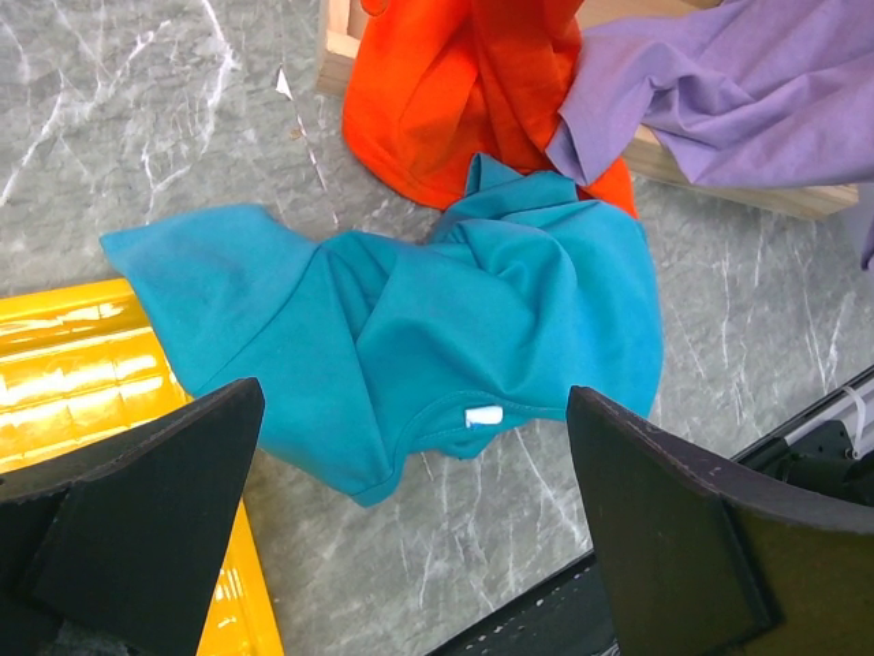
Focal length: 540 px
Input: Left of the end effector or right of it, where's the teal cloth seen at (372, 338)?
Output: From what I can see, left.
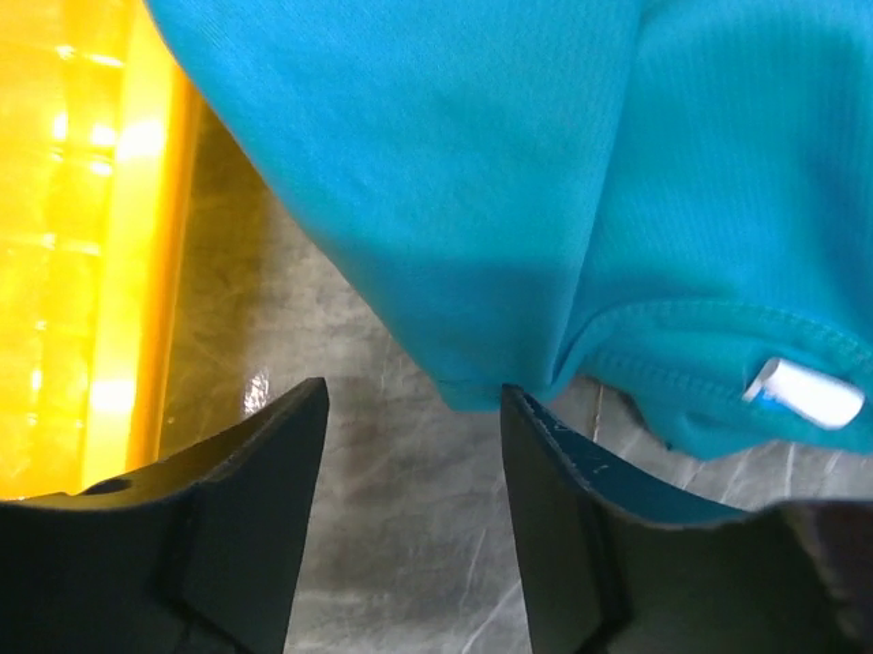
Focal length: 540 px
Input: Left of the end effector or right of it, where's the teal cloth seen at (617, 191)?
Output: From what I can see, right.
